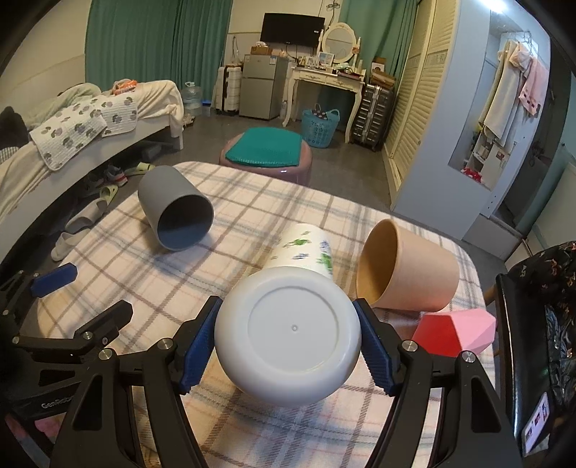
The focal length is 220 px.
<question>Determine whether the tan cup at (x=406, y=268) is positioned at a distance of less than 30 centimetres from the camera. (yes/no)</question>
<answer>yes</answer>
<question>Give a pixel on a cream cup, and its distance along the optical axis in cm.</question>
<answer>(x=288, y=333), 8.5 centimetres</answer>
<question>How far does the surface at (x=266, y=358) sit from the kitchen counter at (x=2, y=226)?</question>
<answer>I can't spot any kitchen counter.</answer>
